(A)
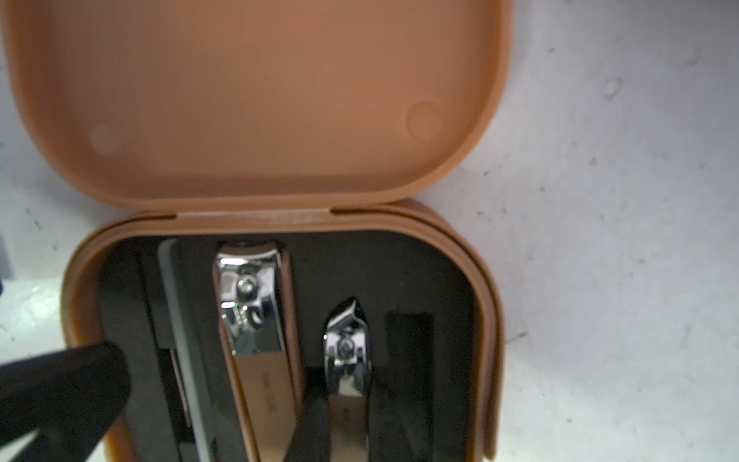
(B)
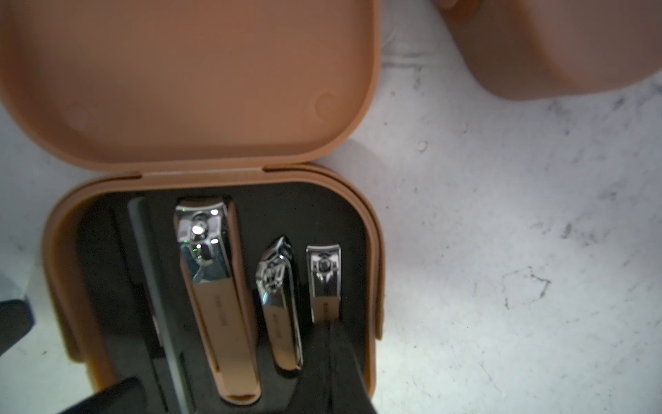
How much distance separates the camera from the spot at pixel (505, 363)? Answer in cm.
12.2 centimeters

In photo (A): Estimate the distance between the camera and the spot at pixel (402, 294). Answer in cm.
8.2 centimeters

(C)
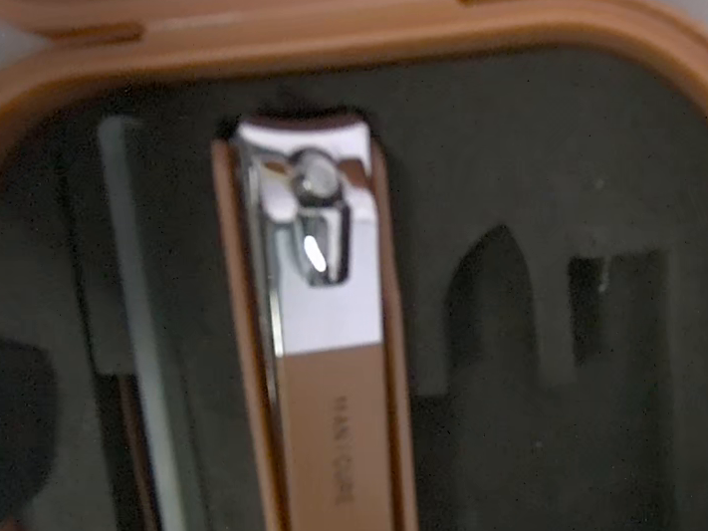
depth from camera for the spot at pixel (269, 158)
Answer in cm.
8.2 centimeters

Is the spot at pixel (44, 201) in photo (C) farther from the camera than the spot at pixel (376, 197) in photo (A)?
yes

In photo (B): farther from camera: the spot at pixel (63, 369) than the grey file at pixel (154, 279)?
yes

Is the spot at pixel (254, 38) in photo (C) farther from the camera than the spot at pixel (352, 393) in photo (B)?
yes

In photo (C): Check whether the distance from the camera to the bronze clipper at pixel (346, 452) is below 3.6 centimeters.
no

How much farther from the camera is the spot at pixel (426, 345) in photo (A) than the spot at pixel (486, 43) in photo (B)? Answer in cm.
2.1 centimeters

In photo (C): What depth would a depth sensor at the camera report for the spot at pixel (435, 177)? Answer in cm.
8.2 centimeters

